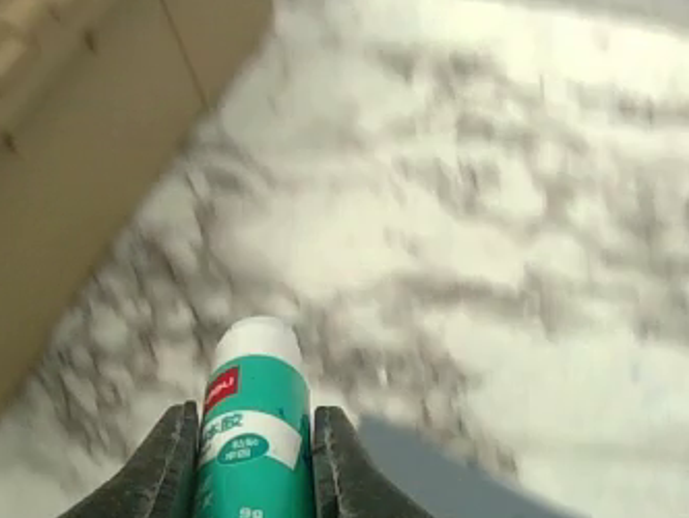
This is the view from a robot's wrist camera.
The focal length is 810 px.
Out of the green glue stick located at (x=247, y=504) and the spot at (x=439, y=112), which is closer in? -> the green glue stick located at (x=247, y=504)
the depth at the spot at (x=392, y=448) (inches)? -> around 16.5 inches
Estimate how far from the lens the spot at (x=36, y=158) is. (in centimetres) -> around 42.5 centimetres
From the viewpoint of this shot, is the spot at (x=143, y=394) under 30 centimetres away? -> nope
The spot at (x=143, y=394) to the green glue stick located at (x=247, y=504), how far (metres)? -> around 0.371 metres
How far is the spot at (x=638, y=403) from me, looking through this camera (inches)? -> around 16.3 inches
